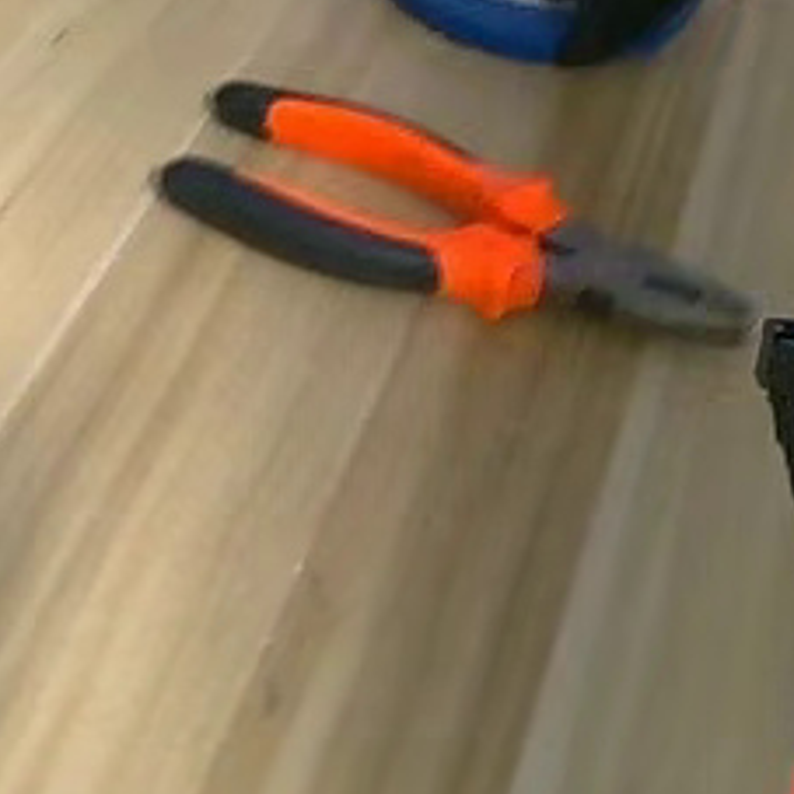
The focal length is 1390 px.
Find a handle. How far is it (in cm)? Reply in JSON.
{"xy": [365, 138], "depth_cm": 37.3}
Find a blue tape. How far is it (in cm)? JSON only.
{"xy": [519, 26], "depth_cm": 41.4}
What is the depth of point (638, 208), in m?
0.38
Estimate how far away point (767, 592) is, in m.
0.29
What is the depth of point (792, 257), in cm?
36.8
